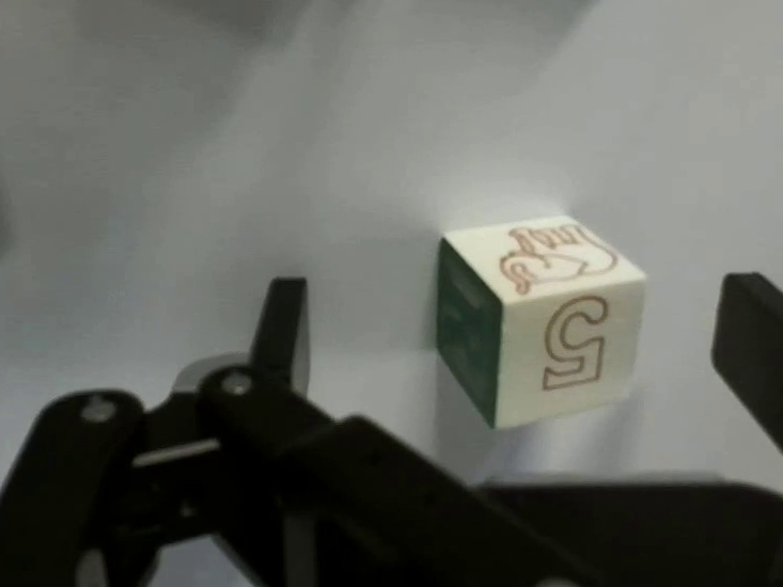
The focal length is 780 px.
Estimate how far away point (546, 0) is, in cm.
15.3
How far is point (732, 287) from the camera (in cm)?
15.4
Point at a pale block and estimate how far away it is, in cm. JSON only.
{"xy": [567, 342], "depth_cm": 14.7}
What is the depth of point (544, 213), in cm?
17.2
